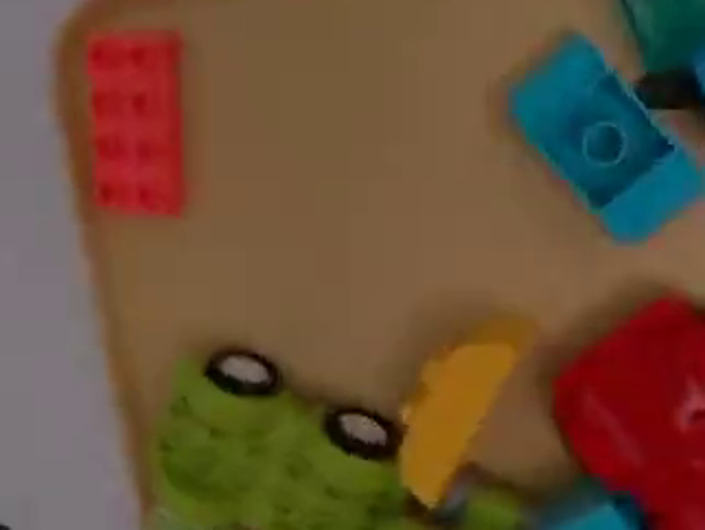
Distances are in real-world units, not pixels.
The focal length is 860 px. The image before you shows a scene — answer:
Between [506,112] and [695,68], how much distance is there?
0.066 meters

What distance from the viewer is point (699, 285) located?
26.9cm

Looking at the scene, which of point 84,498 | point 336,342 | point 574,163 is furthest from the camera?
point 84,498

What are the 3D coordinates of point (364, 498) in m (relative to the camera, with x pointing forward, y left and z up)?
(0.296, -0.005, -0.080)

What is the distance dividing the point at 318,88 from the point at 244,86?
29mm

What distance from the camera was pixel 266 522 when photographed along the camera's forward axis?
1.036 ft

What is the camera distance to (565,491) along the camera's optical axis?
11.41 inches

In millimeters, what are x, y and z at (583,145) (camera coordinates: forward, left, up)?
(251, -69, 36)

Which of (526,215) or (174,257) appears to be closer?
(526,215)

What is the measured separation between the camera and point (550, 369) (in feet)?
0.956

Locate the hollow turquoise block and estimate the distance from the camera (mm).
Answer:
(607, 143), 250 mm

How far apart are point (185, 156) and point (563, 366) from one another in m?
0.158

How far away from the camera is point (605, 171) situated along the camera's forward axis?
25.3cm

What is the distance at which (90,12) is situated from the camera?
0.320 m

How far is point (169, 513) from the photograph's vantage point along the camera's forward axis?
13.10 inches

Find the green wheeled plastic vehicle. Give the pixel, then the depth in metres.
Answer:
(239, 443), 0.314 metres

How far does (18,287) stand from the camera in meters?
0.369

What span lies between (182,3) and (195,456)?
0.165m
